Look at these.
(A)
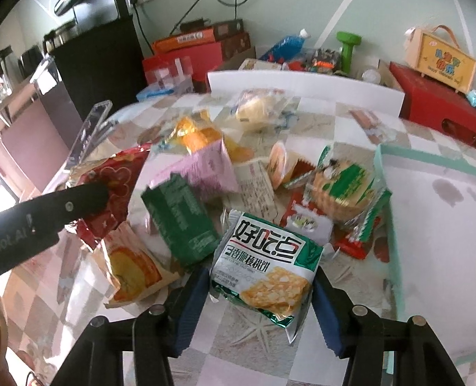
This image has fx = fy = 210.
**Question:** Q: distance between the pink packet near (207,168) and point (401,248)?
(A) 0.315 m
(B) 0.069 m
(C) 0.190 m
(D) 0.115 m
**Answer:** (C) 0.190 m

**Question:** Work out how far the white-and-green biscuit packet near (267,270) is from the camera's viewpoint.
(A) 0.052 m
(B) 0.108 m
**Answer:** (B) 0.108 m

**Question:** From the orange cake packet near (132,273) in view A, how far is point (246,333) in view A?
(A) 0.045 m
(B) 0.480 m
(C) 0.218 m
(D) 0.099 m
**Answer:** (D) 0.099 m

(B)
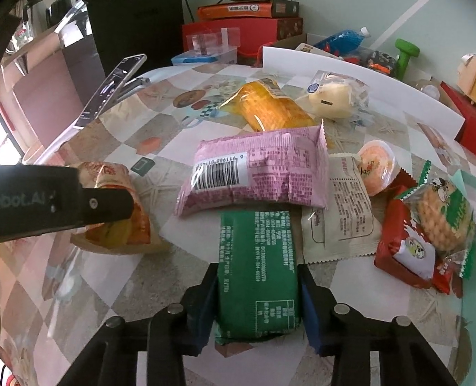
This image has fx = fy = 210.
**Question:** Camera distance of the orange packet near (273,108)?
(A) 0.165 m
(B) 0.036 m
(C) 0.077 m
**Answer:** (A) 0.165 m

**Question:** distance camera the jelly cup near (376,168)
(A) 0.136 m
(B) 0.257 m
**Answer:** (A) 0.136 m

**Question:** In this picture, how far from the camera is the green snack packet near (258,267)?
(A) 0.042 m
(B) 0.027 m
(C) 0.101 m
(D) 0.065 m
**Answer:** (C) 0.101 m

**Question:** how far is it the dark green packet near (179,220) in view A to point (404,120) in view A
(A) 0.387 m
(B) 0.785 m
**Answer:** (A) 0.387 m

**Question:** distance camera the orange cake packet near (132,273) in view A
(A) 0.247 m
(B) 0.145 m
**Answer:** (B) 0.145 m

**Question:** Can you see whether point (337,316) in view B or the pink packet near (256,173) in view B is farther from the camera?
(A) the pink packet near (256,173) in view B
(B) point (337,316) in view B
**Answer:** (A) the pink packet near (256,173) in view B

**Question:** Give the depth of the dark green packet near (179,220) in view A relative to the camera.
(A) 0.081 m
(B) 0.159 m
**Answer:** (B) 0.159 m

